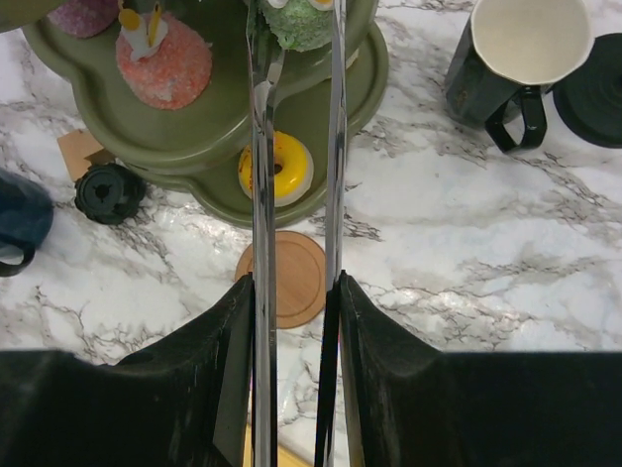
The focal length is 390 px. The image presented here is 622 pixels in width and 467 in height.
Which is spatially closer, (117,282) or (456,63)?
(456,63)

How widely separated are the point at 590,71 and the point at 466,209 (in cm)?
17.2

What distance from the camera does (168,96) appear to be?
23.8cm

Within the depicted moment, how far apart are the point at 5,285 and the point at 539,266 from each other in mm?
515

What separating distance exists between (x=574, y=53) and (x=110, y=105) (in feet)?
1.019

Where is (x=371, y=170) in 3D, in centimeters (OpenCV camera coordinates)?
(5.8, -6.1, 37.4)

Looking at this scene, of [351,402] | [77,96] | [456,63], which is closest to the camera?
[351,402]

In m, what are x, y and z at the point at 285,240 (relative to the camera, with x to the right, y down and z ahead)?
(-0.024, 0.006, 0.363)

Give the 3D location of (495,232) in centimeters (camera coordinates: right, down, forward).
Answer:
(17.1, -0.1, 35.7)

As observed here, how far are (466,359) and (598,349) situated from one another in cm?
39.5

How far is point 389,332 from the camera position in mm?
90

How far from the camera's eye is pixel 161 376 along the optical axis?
0.189 ft

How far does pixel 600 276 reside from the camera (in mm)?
344

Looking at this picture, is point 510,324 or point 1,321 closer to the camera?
point 510,324

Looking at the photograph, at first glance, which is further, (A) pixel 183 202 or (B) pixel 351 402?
(A) pixel 183 202

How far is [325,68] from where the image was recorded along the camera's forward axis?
0.770ft

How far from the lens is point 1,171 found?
0.346 m

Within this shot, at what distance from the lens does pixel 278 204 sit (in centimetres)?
35.5

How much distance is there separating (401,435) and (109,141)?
0.252 meters

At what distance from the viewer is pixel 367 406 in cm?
7.4

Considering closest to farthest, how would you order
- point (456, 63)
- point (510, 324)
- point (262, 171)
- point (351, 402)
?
point (351, 402) → point (262, 171) → point (456, 63) → point (510, 324)

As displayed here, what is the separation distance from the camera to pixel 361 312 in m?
0.104

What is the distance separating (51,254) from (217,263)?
170 millimetres
